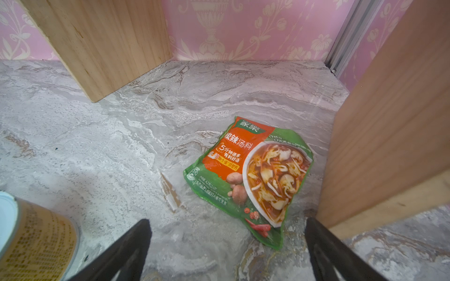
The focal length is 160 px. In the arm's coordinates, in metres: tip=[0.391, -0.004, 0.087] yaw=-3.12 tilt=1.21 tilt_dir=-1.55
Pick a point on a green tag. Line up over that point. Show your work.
Green tag: at (242, 124)
Where the gripper would land: (223, 250)
Offset right in the picture ≈ 0.028 m
Offset up in the picture ≈ 0.142 m
Picture right, in the arm's axes = (cos(yaw), sin(yaw)) = (cos(-3.12), sin(-3.12)) = (-1.000, -0.022)
Picture up, in the arm's axes = (-sin(yaw), cos(yaw)) = (0.022, -1.000)
Move = offset right × picture right + offset up × picture up = 0.028 × (-1.000, -0.022) + 0.142 × (0.022, -1.000) = (-0.025, -0.143) m
Target = tip + move = (0.391, -0.004) + (-0.025, -0.143) = (0.366, -0.147) m
Length of the move = √((-0.025)² + (-0.143)²) = 0.145 m
Lined up before the move (within 0.02 m)? 0.145 ≥ 0.02, so no
